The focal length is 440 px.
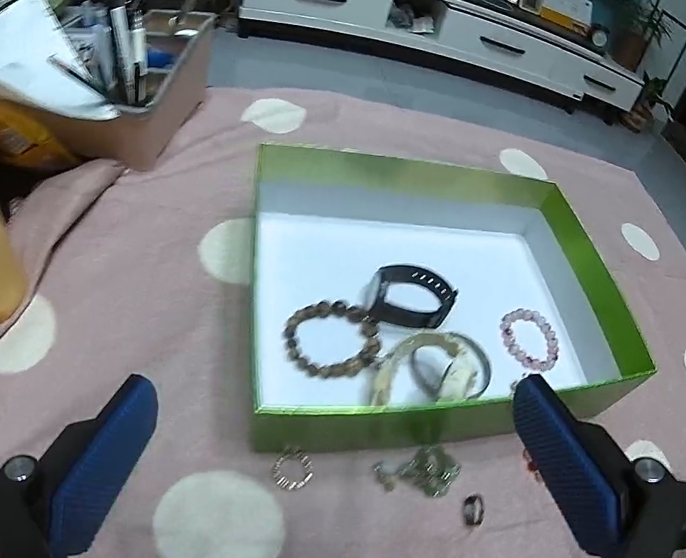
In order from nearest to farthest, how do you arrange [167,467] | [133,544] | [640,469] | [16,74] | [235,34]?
1. [640,469]
2. [133,544]
3. [167,467]
4. [16,74]
5. [235,34]

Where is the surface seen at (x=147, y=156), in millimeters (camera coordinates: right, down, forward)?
(-178, -110, 358)

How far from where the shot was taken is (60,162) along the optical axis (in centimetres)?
32.2

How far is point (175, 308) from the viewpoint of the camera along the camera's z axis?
0.289m

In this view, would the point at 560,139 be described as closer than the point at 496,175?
No

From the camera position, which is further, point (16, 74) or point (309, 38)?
point (309, 38)

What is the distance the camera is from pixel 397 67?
1.726 m

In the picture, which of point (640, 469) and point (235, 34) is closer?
point (640, 469)

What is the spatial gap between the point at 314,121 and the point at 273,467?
0.372 meters

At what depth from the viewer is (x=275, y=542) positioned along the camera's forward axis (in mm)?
209

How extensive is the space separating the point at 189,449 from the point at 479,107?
68.95 inches

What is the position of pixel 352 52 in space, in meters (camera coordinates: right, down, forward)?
(0.048, -0.984, 1.728)

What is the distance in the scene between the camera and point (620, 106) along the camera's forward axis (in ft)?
6.158

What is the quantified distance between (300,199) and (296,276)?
0.225 ft

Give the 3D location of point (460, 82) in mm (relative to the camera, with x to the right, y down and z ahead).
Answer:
(538, -882, 1790)

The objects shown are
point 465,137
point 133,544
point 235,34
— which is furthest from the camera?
point 235,34

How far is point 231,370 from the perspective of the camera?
271 millimetres

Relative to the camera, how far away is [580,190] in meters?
0.530

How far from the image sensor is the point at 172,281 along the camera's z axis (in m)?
0.301

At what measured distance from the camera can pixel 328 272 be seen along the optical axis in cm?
33.9

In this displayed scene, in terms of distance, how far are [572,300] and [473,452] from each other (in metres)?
0.170

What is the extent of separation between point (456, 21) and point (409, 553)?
1891 millimetres

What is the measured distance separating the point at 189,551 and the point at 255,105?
44.3cm
